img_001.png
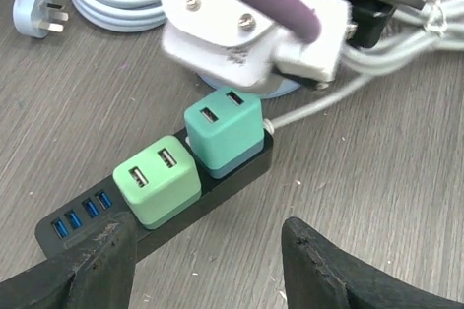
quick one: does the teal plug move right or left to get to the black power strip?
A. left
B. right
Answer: A
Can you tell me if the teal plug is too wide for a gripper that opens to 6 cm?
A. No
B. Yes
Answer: A
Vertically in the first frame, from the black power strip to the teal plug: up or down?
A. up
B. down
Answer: A
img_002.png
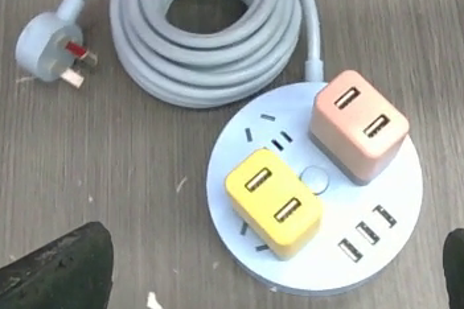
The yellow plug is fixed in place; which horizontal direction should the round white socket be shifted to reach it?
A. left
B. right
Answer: A
